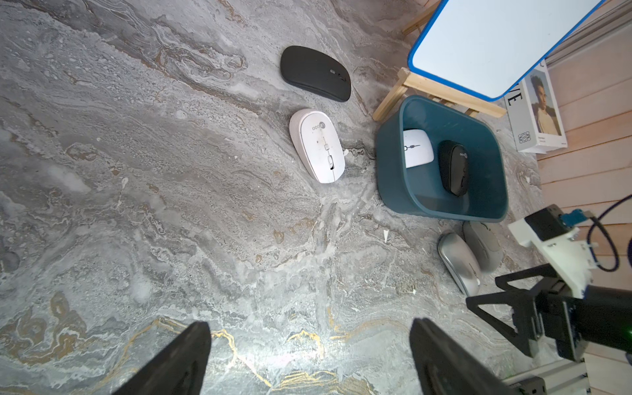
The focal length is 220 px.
### If you slide a card upward over the picture from the bottom, which of the dark mouse at (x=310, y=70) or the grey-white mouse at (x=455, y=252) disappears later?
the dark mouse

### If the grey-white mouse at (x=455, y=252) were knocked straight sideways toward the farther of the photo's left and right edges, which edge would it head for, left or right?
left

### When the wrist drifts left in the image from above the grey-white mouse at (x=455, y=252), is it going toward or away from the white mouse at (x=312, y=132)?
toward

### If fog creeps into the image from the bottom edge, which of the grey-white mouse at (x=455, y=252) or the dark mouse at (x=310, y=70) is swallowed first?
the grey-white mouse

